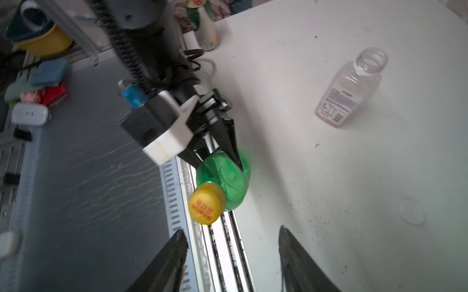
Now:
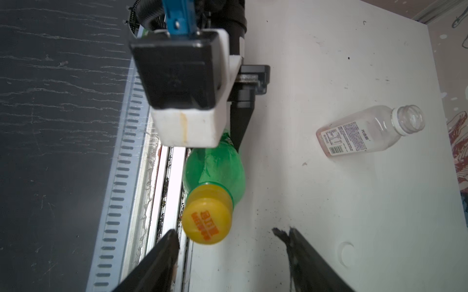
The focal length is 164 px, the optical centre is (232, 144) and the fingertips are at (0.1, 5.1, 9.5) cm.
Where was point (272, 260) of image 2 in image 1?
[326, 246]
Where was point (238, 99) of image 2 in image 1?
[207, 119]
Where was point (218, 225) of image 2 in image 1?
[210, 205]
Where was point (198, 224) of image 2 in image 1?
[199, 211]
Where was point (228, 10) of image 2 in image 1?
[177, 77]
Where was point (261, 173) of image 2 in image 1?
[280, 172]
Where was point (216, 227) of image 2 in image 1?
[209, 207]
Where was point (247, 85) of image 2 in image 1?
[211, 108]
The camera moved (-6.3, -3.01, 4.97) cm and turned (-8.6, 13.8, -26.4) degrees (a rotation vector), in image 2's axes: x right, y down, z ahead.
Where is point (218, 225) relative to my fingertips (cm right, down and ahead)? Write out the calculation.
In image 1: (210, 205)
Lens distortion: small
Corrected for the turn = (210, 205) rotated by (8.6, -13.8, 26.4) degrees = (150, 157)
Disparity in x = 150 - 218 = -68 px
Pixels from centre = 150 - 232 = -82 px
Depth = (focal length * move right - pixels from centre * move ahead) / disparity = (164 * (-6.3) - (-82) * 4.97) / (-68) = (-1033.2 - (-407.54)) / (-68) = -625.66 / (-68) = 9.2 cm
Right of the camera ~ -0.8 cm
Down from the camera ~ 4.2 cm
Offset = (right, down, depth) - fingertips = (-0.8, 4.2, 9.2) - (0.1, 5.1, 9.5) = (-0.9, -0.9, -0.3) cm
If I closed now, would that point be between the fingertips? yes
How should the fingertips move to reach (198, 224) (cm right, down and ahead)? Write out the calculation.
In image 1: (199, 211)
Lens distortion: small
Corrected for the turn = (199, 211) rotated by (8.6, -13.8, 26.4) degrees = (135, 158)
Disparity in y = 158 - 224 = -66 px
Pixels from centre = 158 - 144 = 14 px
Depth = (focal length * move down - pixels from centre * move ahead) / disparity = (164 * (-3.01) - 14 * 4.97) / (-66) = (-493.64 - 69.58) / (-66) = -563.22 / (-66) = 8.5 cm
Right of the camera ~ -1.8 cm
Down from the camera ~ 3.9 cm
Offset = (right, down, depth) - fingertips = (-1.8, 3.9, 8.5) - (0.1, 5.1, 9.5) = (-1.9, -1.2, -1.0) cm
If I closed now, would that point be between the fingertips? maybe
